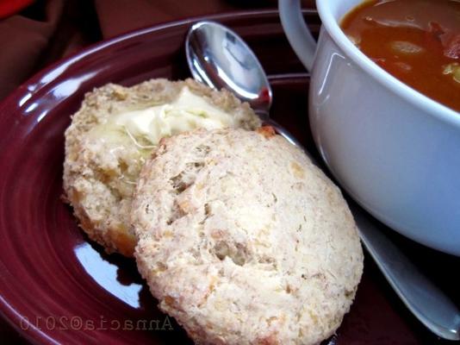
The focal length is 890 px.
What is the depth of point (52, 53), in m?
0.392
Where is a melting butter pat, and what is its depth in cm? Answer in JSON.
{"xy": [172, 118], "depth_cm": 31.0}
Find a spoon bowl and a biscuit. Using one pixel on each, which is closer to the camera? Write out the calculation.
Spoon bowl: pixel (227, 64), depth ≈ 36.1 cm
Biscuit: pixel (121, 155), depth ≈ 30.1 cm
Comparison: 30.1 < 36.1
Closer to the camera: biscuit
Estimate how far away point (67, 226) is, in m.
0.302
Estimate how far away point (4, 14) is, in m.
0.390
